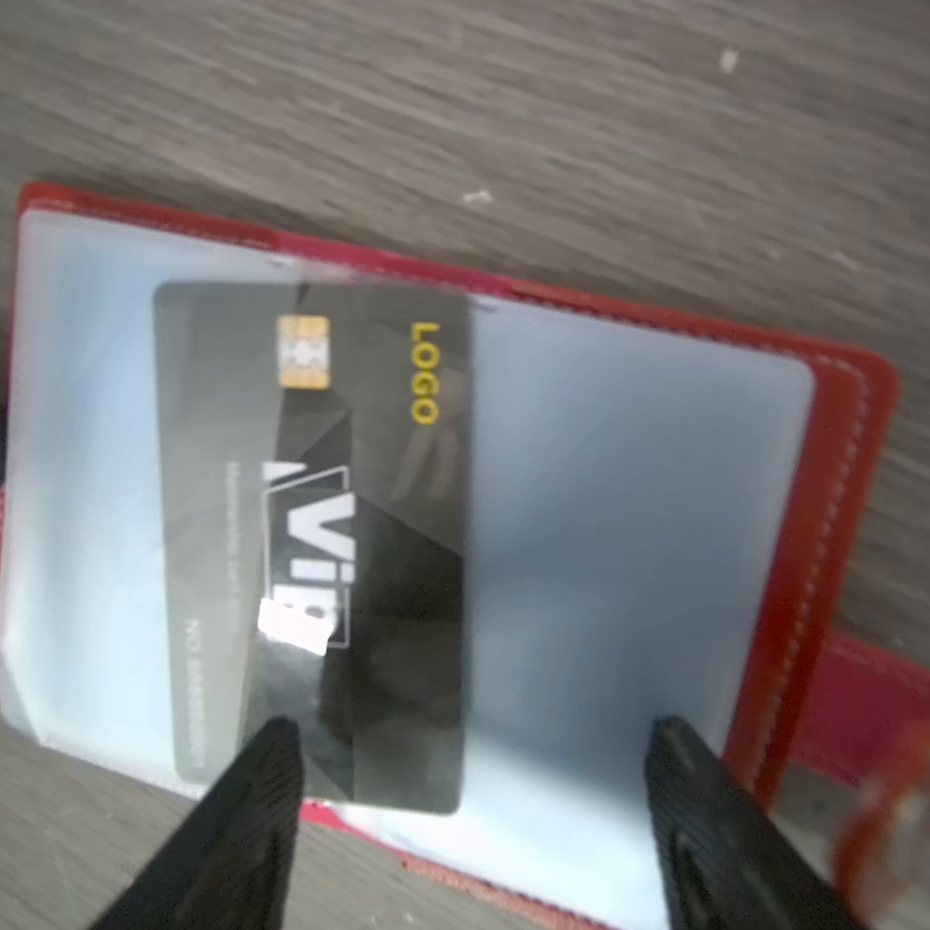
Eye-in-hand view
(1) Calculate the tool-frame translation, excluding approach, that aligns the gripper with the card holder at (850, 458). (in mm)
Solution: About 54 mm right and 40 mm up.
